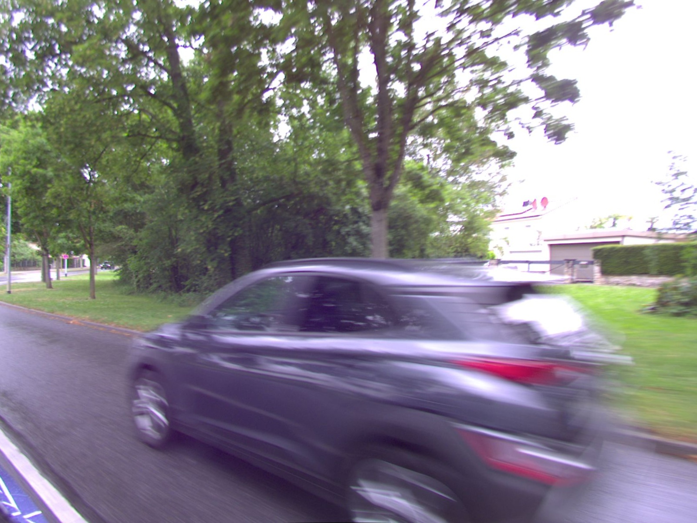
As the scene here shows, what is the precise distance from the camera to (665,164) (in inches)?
508

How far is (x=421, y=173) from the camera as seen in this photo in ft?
38.0

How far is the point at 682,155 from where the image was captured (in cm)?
1263

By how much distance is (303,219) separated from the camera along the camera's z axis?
582 inches

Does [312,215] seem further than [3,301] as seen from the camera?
No

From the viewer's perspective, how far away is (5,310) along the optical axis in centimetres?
1629

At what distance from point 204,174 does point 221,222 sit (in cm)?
146

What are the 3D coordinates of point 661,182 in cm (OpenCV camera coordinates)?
(925, -227, 1296)

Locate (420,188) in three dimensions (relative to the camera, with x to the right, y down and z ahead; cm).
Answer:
(204, -203, 1234)

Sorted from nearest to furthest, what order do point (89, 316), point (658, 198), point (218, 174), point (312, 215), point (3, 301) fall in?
point (89, 316) < point (658, 198) < point (218, 174) < point (312, 215) < point (3, 301)

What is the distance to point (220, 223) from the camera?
13.7 meters

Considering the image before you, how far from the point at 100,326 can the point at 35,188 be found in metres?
10.7

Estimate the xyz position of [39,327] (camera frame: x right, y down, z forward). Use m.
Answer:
(-8.11, 1.69, 11.30)

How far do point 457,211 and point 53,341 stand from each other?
1216 centimetres

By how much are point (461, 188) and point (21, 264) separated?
3187 inches

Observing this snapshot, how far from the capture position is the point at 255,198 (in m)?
17.5

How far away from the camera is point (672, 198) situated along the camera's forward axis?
1249 cm

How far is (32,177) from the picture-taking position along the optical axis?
60.2ft

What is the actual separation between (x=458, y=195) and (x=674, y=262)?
12.3m

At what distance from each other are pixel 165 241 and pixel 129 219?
506cm

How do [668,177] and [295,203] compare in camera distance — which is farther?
[295,203]

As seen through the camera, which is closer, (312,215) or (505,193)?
(312,215)

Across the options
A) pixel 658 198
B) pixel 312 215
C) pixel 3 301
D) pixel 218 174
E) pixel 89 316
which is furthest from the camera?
pixel 3 301
